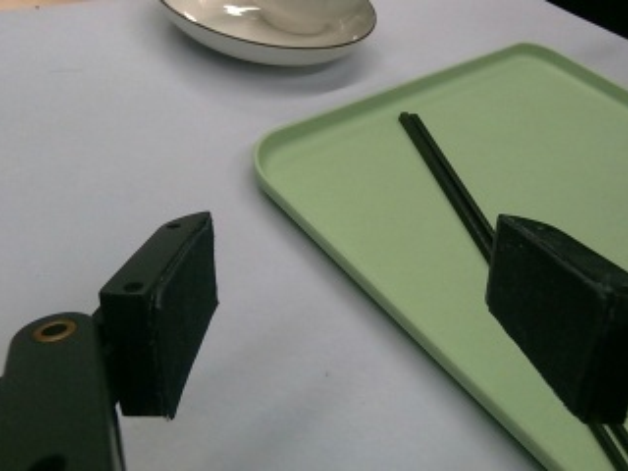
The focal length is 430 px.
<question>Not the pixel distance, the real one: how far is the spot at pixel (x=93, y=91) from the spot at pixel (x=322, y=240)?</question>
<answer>Approx. 7.1 inches</answer>
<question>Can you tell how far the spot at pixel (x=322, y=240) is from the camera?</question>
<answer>Approx. 8.2 inches</answer>
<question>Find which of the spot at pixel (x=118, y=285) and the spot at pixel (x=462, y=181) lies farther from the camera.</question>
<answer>The spot at pixel (x=462, y=181)</answer>
